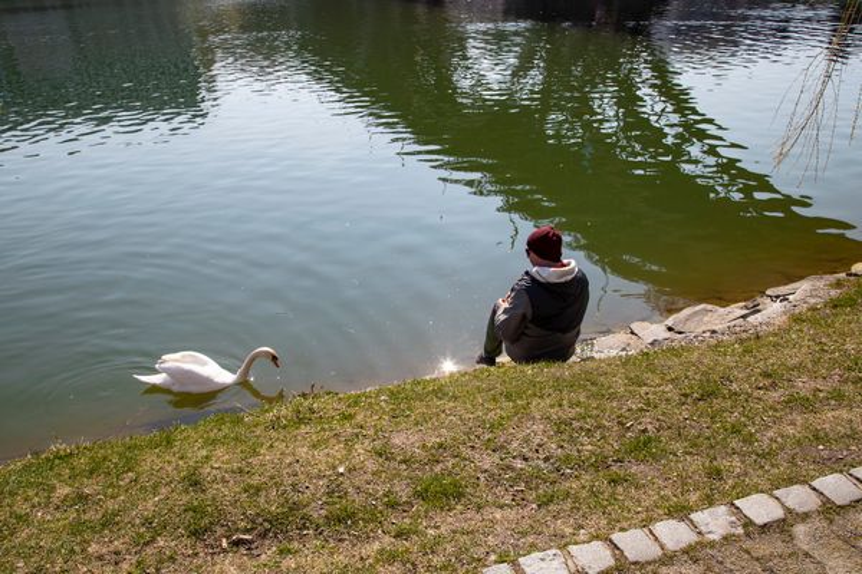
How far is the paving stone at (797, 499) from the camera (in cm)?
476.6
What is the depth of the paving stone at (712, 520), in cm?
461.3
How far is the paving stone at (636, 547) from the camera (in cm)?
445.7
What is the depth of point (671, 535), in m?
4.535
